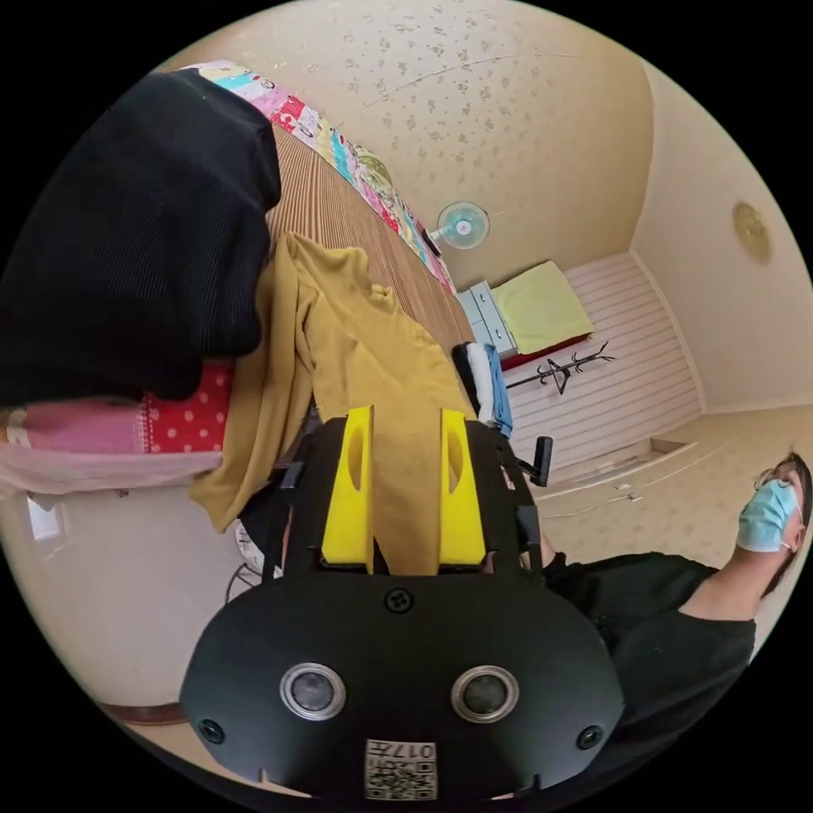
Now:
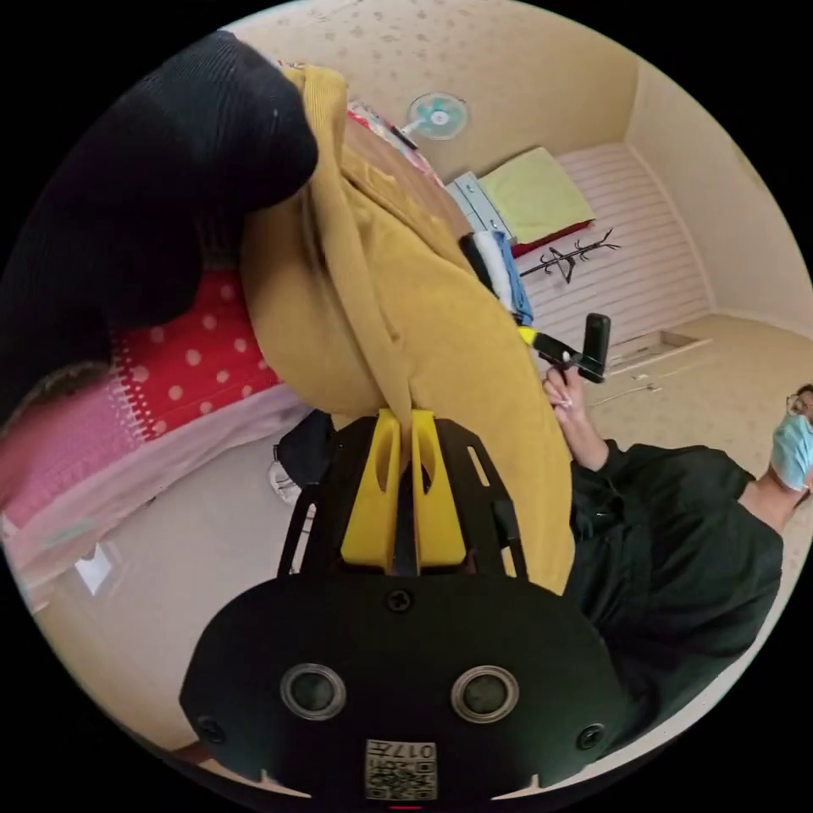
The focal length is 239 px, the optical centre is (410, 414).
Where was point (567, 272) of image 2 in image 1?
[562, 383]
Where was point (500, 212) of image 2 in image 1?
[506, 323]
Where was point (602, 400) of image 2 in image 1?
[581, 511]
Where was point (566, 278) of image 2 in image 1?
[560, 388]
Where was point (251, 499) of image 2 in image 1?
[209, 536]
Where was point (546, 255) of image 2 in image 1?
[543, 366]
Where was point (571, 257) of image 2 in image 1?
[567, 368]
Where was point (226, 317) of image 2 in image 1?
[216, 397]
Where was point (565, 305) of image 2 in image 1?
[557, 415]
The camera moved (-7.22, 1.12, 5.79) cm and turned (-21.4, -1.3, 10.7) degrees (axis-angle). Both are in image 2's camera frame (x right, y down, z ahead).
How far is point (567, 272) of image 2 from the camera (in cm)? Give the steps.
Match in image 1: (562, 383)
Lens distortion: too large to triangulate
Estimated depth ≈ 202.6 cm
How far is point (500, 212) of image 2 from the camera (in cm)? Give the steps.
Match in image 1: (506, 323)
Lens distortion: too large to triangulate
Estimated depth ≈ 185.6 cm
